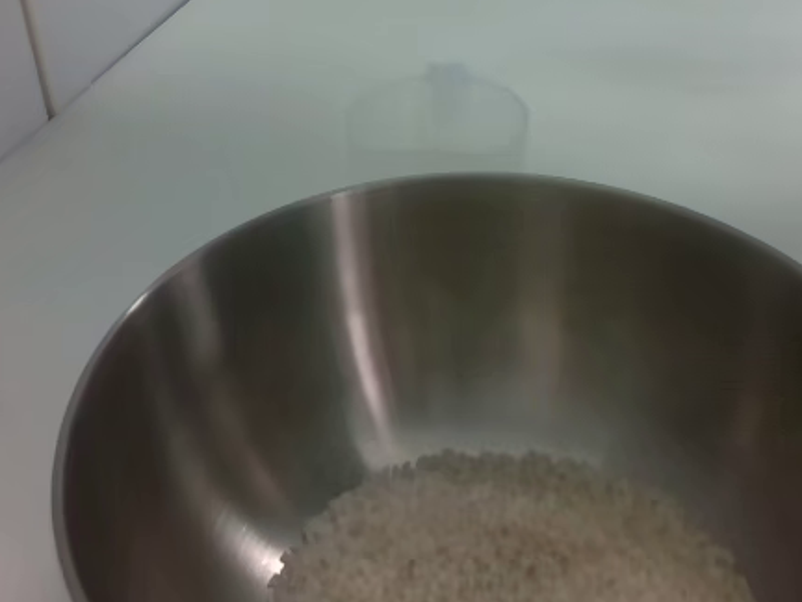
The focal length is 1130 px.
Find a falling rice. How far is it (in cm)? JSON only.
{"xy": [453, 536], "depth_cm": 36.3}
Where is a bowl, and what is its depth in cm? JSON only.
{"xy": [385, 324], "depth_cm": 39.0}
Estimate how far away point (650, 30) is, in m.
0.639
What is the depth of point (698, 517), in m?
0.352
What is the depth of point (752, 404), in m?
0.342
